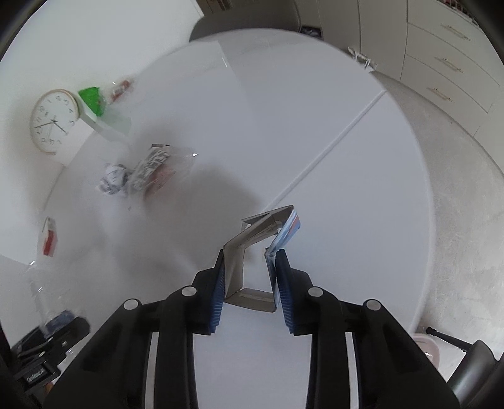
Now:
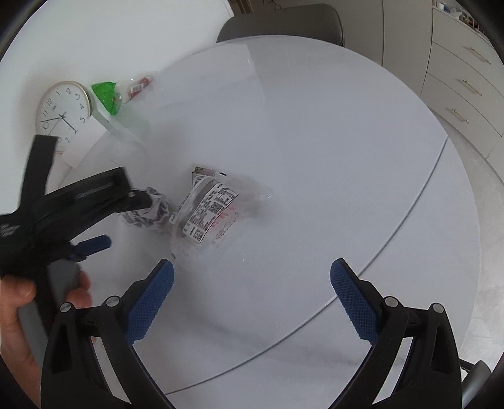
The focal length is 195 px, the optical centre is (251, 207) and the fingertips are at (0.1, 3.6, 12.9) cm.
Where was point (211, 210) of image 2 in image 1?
[151, 167]
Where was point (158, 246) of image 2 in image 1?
[124, 207]
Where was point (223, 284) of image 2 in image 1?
[162, 225]
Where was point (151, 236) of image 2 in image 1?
[119, 200]
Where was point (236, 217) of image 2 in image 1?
[171, 171]
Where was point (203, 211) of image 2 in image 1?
[146, 169]
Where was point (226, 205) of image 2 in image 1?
[161, 162]
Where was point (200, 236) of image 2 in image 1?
[142, 185]
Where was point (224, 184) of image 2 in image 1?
[164, 150]
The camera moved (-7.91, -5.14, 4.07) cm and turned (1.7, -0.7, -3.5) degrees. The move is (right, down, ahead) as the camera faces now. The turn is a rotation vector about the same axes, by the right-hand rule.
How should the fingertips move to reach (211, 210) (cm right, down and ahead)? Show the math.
In image 1: (151, 167)
Lens distortion: too large to triangulate
Depth: about 16.9 cm
Right of the camera = (x - centre x) * depth / focal length = (211 - 251) * 16.9 / 195 = -3.5 cm
Down from the camera = (y - centre y) * depth / focal length = (210 - 207) * 16.9 / 195 = 0.3 cm
Offset = (right, down, depth) - fingertips = (-3.5, 0.3, 16.9) - (0.1, 3.6, 12.9) = (-3.6, -3.3, 4.0) cm
Between the fingers? no
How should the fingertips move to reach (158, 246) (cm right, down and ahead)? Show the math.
In image 1: (124, 207)
Lens distortion: too large to triangulate
Depth: about 22.1 cm
Right of the camera: about -11.7 cm
Down from the camera: about 4.9 cm
Offset = (right, down, depth) - fingertips = (-11.7, 4.9, 22.1) - (0.1, 3.6, 12.9) = (-11.8, 1.3, 9.2) cm
Between the fingers? no
